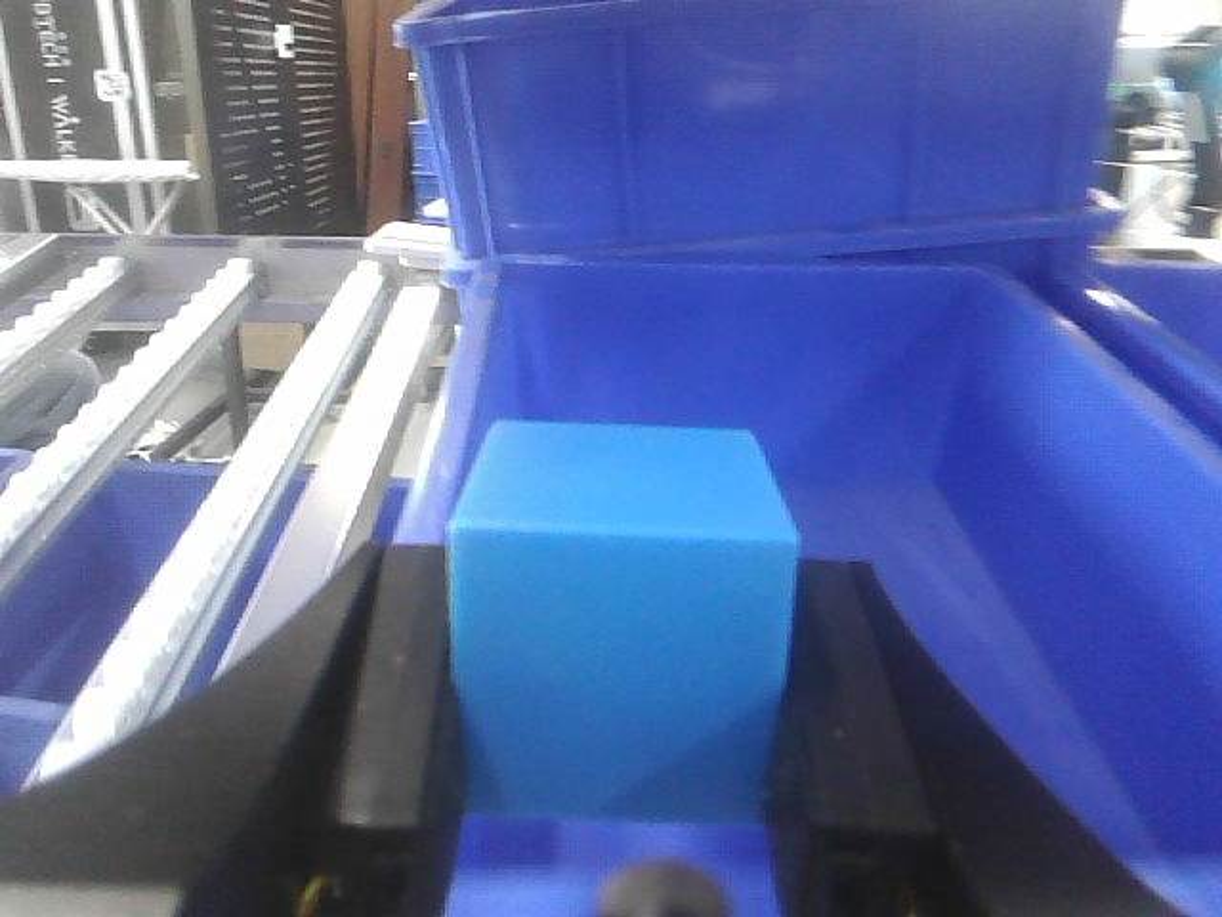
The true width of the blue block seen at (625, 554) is 4 cm.
